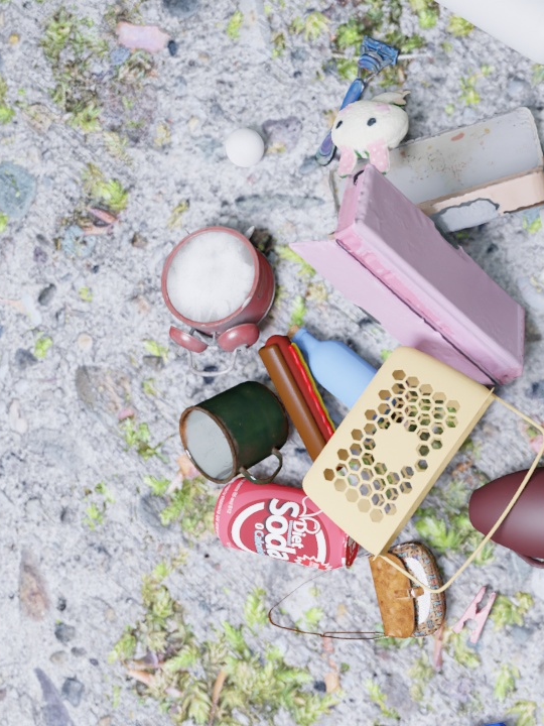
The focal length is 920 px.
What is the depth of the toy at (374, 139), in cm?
92.3
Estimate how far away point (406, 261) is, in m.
0.81
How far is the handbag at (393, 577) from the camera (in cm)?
95.0
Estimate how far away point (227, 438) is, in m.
0.90
